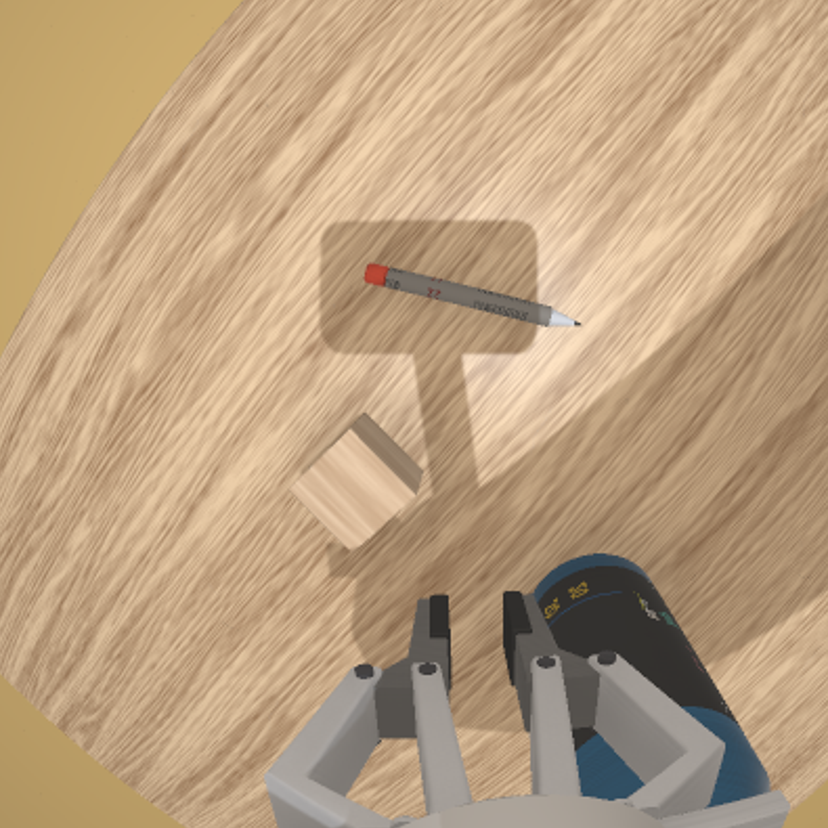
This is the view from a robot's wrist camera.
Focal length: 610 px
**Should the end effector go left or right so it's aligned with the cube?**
left

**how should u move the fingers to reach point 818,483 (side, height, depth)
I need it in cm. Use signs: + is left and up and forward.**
-19.2, 0.3, 10.4

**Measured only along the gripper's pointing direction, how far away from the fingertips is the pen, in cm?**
10.8

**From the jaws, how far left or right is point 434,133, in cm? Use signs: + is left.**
1.2

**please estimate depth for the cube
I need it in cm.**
25.3

